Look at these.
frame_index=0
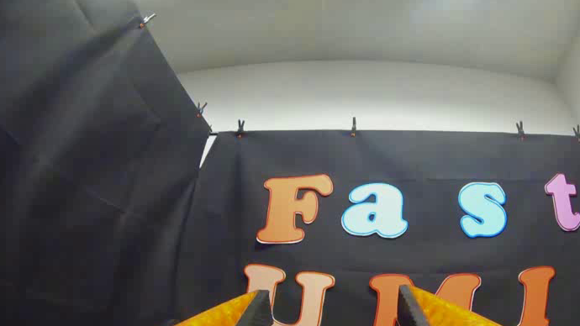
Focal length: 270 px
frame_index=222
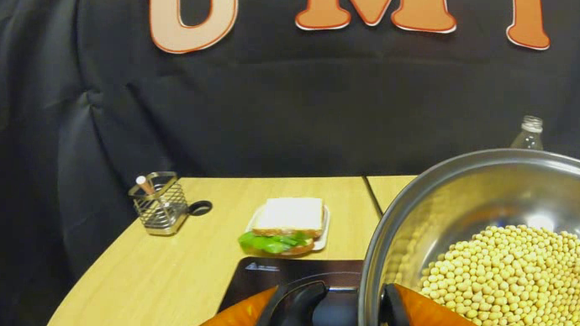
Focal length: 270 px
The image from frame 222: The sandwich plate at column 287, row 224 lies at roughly 408 millimetres from the camera.
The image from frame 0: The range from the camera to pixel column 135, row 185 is 669 millimetres.
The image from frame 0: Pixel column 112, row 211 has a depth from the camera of 582 millimetres.
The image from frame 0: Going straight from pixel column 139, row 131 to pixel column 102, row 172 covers 181 millimetres.
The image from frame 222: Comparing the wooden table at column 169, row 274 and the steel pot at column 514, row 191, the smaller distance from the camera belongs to the steel pot.
